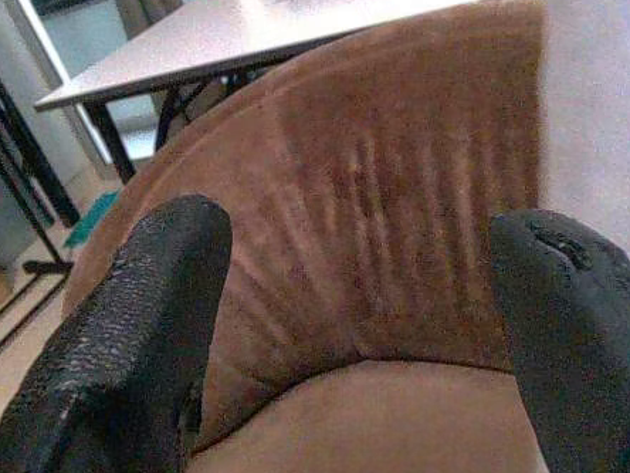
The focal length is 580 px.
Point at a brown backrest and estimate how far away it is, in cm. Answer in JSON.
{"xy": [361, 165], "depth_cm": 63.6}
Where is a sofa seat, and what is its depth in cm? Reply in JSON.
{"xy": [389, 442], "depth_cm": 59.2}
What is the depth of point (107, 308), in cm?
6.6
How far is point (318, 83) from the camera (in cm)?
66.8
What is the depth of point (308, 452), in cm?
61.6
